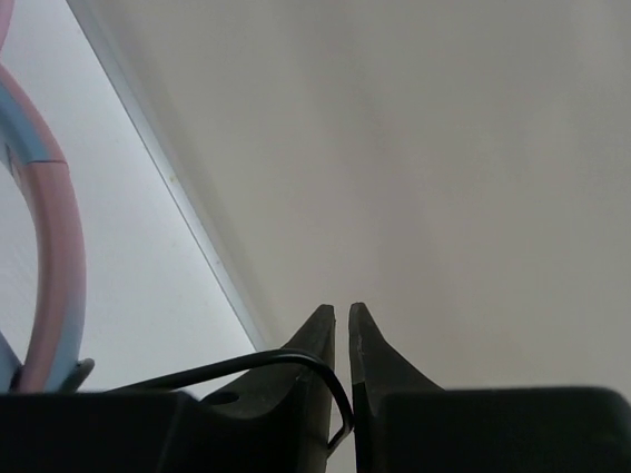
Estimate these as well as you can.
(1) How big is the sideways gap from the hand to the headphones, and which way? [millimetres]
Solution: Probably 62 mm left.
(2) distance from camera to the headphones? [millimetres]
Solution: About 92 mm.
